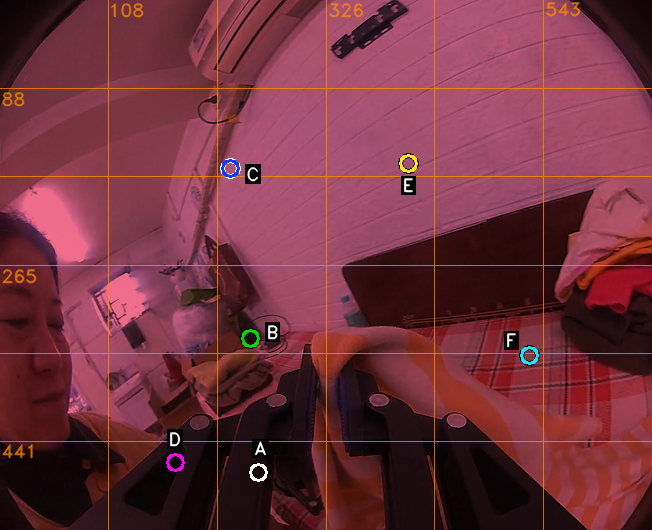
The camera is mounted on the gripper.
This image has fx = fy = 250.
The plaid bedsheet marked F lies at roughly 365 mm from the camera.
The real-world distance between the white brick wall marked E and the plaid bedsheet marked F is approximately 521 mm.
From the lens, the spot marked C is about 1033 mm away.
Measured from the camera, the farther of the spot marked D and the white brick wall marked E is the white brick wall marked E.
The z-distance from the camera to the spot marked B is 1661 mm.
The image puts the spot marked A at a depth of 46 mm.
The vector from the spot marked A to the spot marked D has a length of 26 mm.
